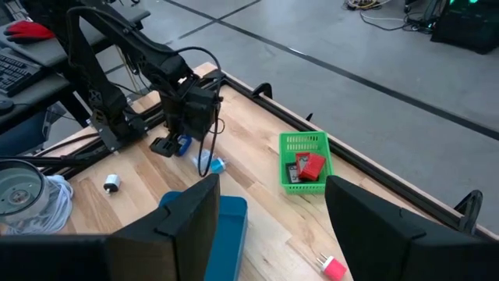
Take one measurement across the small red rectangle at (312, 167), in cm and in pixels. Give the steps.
Actual span ≈ 6.2 cm
Endpoints: (307, 179), (318, 154)
Span in the image = sqrt((318 - 307)^2 + (179 - 154)^2) = 27 px
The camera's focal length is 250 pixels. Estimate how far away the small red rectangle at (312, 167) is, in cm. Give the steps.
Depth = focal length * actual span / span in the image = 250 * 6.2 / 27 = 57.4 cm
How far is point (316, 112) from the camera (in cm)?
203.4
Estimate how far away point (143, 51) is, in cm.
47.0
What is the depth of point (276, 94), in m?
2.24
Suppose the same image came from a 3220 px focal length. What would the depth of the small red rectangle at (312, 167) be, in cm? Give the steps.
Depth = focal length * actual span / span in the image = 3220 * 6.2 / 27 = 739.4 cm
